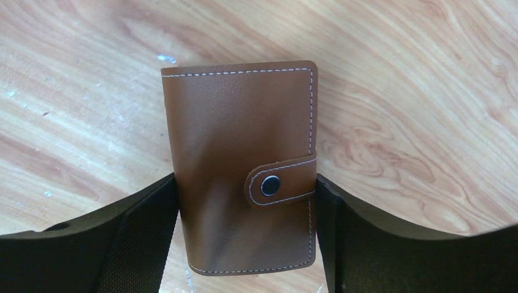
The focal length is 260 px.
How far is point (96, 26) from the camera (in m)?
0.128
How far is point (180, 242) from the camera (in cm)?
16.5
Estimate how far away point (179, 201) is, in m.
0.131
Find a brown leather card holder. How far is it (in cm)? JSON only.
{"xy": [242, 106], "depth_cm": 11.3}
